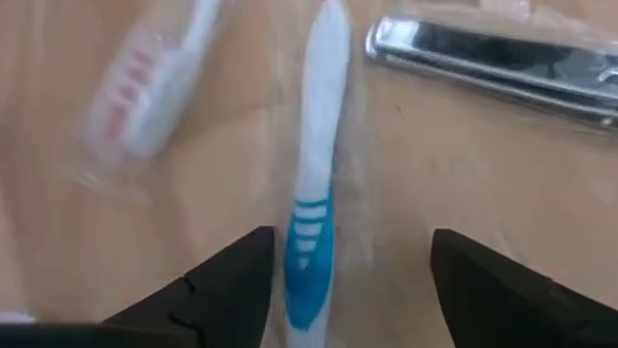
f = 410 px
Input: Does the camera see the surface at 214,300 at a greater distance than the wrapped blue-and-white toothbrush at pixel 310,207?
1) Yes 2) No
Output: 2
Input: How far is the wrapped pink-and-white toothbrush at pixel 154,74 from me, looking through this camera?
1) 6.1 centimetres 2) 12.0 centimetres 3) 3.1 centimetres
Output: 2
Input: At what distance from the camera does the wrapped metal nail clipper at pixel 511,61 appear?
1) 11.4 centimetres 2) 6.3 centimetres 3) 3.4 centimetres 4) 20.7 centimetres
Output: 1
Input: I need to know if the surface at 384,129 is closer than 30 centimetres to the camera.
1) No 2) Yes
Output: 2
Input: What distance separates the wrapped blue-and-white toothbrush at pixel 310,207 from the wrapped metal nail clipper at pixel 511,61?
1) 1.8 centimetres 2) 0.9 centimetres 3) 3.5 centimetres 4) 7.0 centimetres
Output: 4
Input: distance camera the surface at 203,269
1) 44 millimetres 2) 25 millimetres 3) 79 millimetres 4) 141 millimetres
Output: 3
